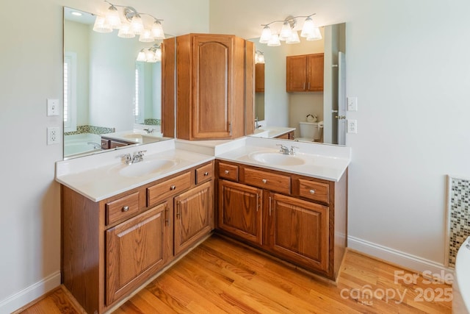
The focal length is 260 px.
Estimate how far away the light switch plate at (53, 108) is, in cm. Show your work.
Endpoints: (53, 98), (53, 116)
Physical size ≈ 11.6 cm
Size in the image = 116 − 98 = 18 px
Distance from the camera = focal length × physical size ÷ size in the image = 260 × 11.6 ÷ 18 = 167.6 cm
